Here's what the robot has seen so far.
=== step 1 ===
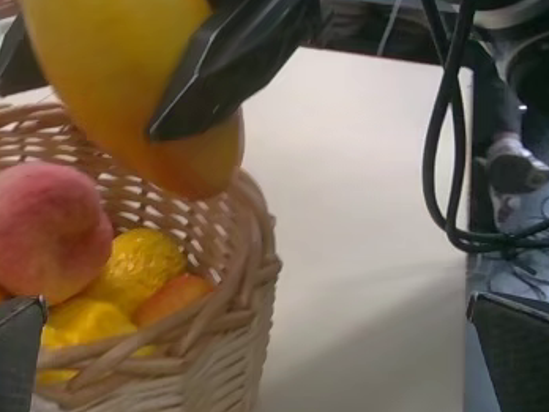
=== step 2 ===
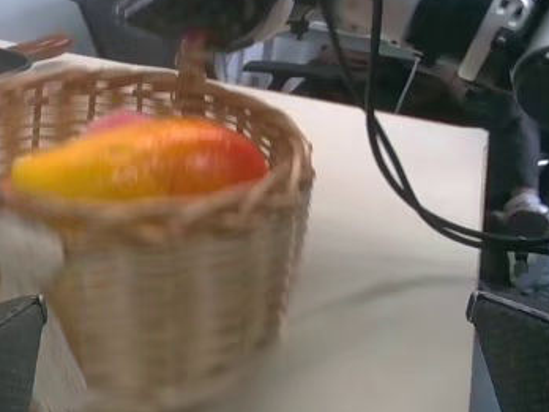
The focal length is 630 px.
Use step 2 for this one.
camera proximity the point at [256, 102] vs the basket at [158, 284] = the basket at [158, 284]
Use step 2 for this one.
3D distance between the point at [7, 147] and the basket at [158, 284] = 17 cm
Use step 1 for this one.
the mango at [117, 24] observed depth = 16 cm
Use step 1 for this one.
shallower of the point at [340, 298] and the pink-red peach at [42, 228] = the pink-red peach at [42, 228]
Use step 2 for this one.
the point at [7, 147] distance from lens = 34 cm
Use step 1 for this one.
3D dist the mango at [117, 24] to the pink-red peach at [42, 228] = 12 cm
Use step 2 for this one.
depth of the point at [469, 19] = 38 cm
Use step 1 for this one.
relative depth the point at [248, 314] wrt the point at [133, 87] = 4 cm
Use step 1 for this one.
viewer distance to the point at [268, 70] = 18 cm
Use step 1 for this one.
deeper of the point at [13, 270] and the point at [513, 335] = the point at [13, 270]
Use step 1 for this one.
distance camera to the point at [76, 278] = 26 cm
